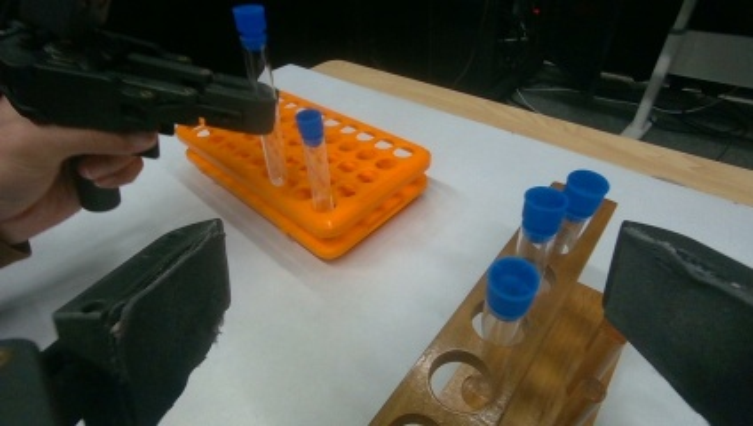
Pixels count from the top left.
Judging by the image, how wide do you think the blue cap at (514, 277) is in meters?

0.015 metres

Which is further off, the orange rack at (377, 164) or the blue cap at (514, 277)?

The orange rack

